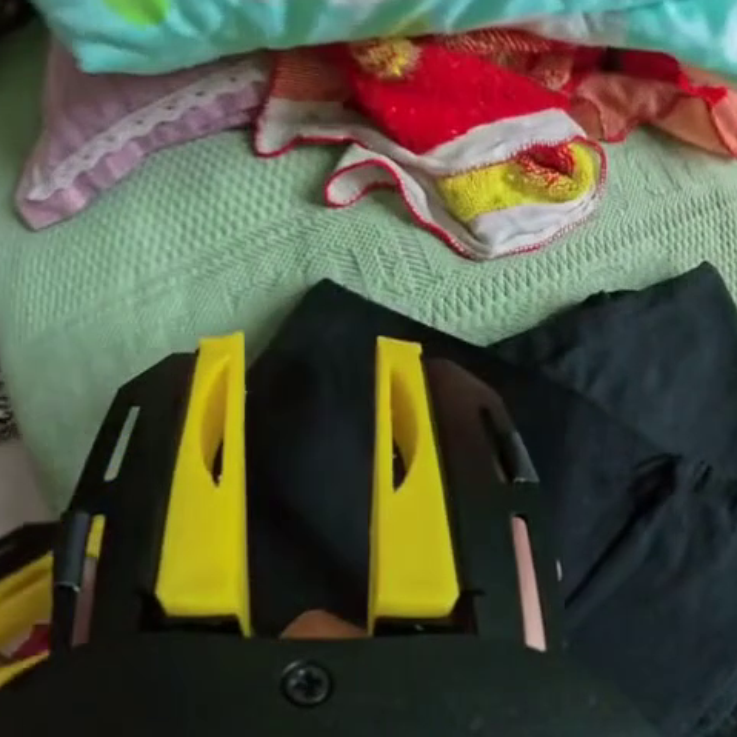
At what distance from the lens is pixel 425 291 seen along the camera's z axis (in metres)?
0.242

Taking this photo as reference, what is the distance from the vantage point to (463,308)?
242mm

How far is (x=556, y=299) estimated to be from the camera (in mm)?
247

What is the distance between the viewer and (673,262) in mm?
256

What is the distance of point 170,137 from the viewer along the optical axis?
0.716ft
